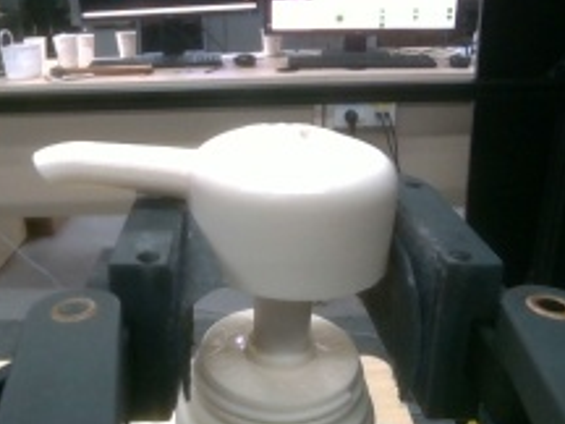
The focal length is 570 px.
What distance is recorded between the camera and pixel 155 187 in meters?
0.089

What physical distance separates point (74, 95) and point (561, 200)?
1.057 m

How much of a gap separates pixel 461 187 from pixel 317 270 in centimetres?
174.9

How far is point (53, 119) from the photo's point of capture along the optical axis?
161.2 centimetres

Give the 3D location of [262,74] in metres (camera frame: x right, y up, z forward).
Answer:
(-0.060, 0.406, 1.659)

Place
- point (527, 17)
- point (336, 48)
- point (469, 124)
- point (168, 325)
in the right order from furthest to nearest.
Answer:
point (336, 48) → point (469, 124) → point (527, 17) → point (168, 325)

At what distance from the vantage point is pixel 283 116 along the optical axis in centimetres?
166.6

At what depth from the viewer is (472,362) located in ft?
0.262

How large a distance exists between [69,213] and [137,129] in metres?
0.358

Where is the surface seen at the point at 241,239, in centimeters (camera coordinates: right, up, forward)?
(-0.6, -0.4, 8.2)

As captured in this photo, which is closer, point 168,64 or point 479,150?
point 479,150

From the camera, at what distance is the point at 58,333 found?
0.210 ft

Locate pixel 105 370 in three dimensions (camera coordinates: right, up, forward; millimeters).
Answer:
(-18, -16, 59)

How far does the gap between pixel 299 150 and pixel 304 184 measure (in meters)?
0.012

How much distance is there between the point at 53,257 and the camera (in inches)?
85.68

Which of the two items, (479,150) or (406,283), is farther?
(479,150)

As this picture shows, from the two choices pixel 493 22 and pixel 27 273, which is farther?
pixel 27 273

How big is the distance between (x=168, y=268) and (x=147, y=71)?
1.737 m

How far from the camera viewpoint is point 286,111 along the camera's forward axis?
1661 mm

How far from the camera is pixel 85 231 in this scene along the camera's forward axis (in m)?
2.391

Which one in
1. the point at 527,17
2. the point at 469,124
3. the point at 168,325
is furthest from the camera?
the point at 469,124

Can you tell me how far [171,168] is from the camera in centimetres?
8.8
